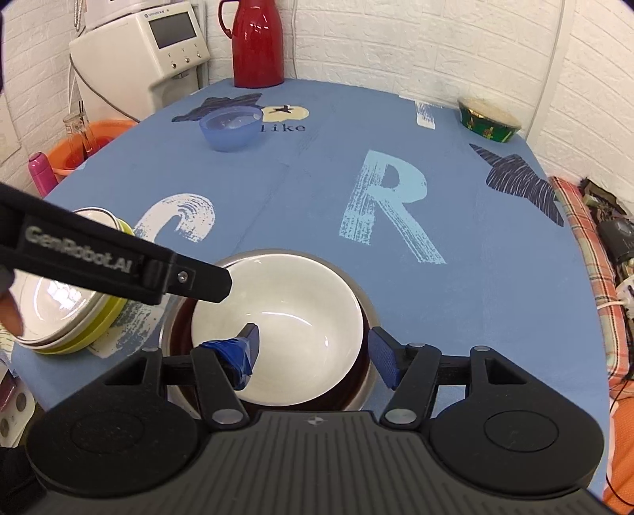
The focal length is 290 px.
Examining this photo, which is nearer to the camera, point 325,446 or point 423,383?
point 325,446

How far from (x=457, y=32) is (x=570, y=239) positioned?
54.3 centimetres

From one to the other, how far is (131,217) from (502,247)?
45.8cm

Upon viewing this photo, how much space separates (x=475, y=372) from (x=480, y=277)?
24.0 centimetres

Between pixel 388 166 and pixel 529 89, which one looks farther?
pixel 529 89

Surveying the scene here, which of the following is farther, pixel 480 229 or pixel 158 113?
pixel 158 113

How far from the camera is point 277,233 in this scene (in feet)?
1.00

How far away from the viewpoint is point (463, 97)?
24.18 inches

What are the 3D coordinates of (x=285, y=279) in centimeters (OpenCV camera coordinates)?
(-2.3, 1.6, 21.6)

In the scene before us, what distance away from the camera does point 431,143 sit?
18.66 inches

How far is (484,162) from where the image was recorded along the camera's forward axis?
1.472 feet

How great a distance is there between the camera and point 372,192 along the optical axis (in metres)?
0.36

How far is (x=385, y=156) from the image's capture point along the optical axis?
42.4 centimetres

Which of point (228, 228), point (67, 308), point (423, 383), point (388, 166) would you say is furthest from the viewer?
point (388, 166)

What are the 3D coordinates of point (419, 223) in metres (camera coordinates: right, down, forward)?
(0.118, -0.040, 0.325)

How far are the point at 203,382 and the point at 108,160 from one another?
53.8 centimetres

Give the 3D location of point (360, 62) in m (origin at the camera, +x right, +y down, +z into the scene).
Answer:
(0.114, -0.509, 0.643)

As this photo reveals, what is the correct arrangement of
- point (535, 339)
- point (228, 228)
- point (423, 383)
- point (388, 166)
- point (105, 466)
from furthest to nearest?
point (388, 166) > point (228, 228) > point (535, 339) > point (423, 383) > point (105, 466)

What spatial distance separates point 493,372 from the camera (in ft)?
0.25

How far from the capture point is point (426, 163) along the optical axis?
42.2 cm

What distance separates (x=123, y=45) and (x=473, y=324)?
95.5cm

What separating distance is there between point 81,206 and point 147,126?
26.9 cm

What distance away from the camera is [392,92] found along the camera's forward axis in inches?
26.72
